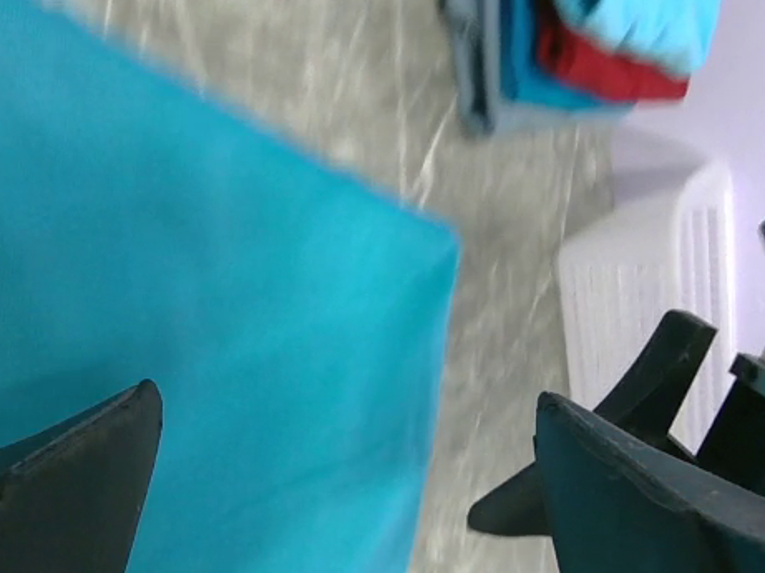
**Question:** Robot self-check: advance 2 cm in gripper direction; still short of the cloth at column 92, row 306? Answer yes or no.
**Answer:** Yes.

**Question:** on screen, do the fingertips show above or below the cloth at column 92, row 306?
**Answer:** Below.

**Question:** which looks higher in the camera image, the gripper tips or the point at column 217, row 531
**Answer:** The gripper tips.

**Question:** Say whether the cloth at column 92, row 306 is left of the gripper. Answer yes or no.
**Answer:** Yes.

